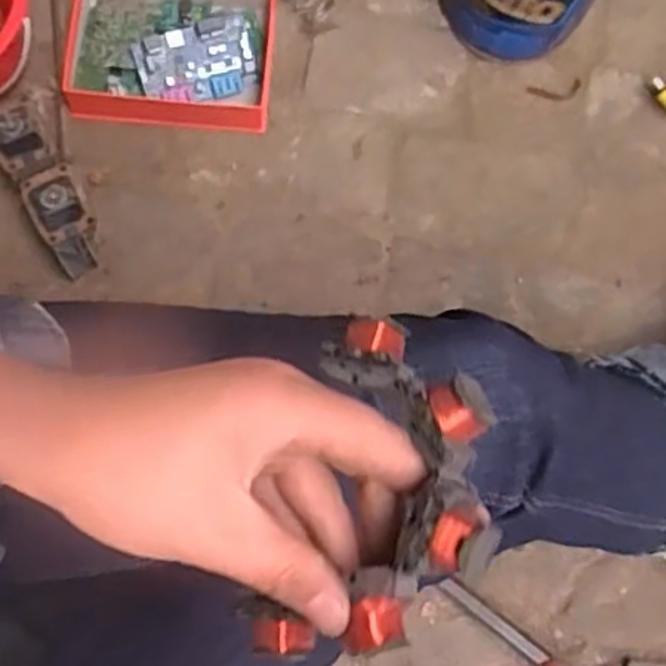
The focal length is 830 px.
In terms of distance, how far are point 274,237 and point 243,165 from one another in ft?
0.294

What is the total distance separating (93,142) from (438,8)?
1.311 feet

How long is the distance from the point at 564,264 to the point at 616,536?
34.7 centimetres

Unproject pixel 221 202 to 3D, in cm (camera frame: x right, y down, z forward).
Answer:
(-11.6, -13.6, 85.0)

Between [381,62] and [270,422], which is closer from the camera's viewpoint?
[270,422]

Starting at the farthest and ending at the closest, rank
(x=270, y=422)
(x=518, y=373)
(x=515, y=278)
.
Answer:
(x=515, y=278), (x=518, y=373), (x=270, y=422)

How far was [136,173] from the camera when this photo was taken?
859mm

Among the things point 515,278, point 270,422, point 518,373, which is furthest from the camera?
point 515,278

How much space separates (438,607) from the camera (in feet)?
2.553

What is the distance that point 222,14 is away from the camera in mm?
881

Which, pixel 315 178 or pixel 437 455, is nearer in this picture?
pixel 437 455

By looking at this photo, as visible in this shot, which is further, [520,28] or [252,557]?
[520,28]

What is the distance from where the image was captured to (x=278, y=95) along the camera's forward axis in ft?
2.898

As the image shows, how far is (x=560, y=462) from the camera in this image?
476 mm

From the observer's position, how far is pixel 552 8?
31.84 inches

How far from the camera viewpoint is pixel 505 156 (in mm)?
870

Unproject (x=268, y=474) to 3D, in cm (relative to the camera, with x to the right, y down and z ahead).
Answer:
(-2.3, 5.1, 29.6)

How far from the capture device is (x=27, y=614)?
1.432 feet

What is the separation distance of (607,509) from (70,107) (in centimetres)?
64.5

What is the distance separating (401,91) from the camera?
893 millimetres

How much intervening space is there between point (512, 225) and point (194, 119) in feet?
1.130

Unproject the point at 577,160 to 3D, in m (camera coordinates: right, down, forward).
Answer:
(0.250, -0.178, 0.874)

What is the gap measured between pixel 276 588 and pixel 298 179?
2.077 ft
